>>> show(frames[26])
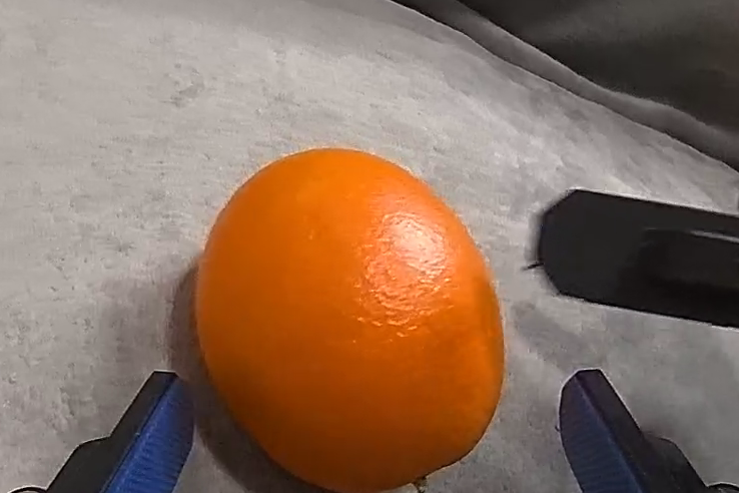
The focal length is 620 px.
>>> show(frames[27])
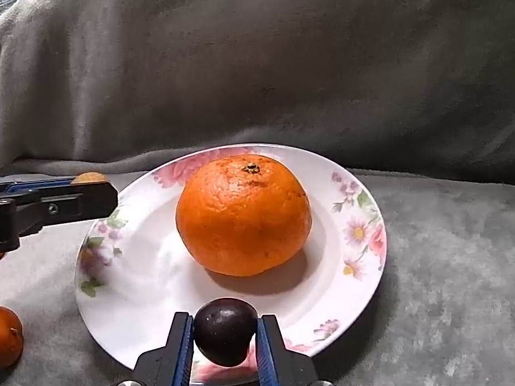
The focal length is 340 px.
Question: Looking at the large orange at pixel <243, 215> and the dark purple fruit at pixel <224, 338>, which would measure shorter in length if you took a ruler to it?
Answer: dark purple fruit

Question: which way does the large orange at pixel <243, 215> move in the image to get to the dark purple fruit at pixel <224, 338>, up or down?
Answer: down

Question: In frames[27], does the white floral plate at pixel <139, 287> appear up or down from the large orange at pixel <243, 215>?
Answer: down

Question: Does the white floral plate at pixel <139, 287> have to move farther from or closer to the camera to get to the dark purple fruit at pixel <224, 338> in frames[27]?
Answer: closer

